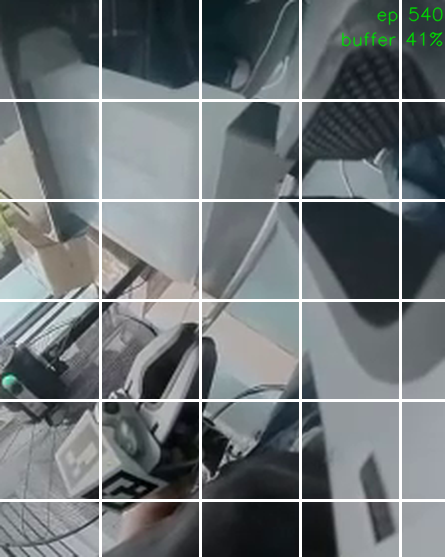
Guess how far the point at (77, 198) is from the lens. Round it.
28 cm
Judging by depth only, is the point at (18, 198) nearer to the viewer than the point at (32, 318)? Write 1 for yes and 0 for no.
1
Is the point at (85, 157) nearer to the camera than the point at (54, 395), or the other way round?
the point at (85, 157)
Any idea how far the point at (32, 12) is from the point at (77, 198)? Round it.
19 cm
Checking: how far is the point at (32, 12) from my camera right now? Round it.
10 cm
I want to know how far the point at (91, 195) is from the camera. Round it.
26 cm
